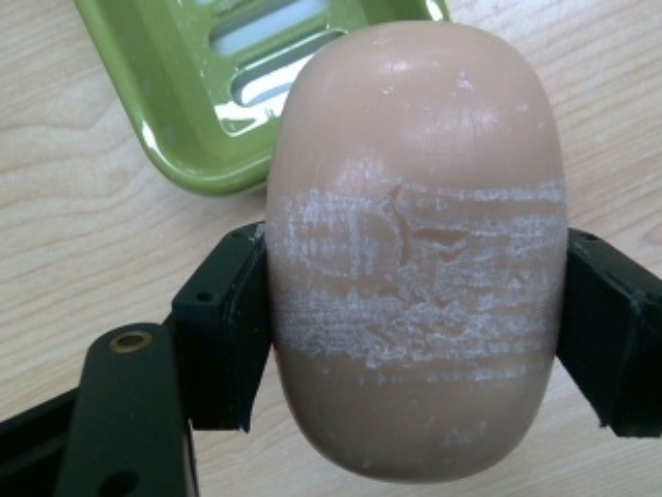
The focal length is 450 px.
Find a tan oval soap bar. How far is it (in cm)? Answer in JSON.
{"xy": [418, 203], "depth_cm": 6.2}
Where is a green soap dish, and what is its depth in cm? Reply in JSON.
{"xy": [205, 56], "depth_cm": 15.0}
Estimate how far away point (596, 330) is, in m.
0.071
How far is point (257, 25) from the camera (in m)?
0.148
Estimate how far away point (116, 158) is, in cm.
16.2
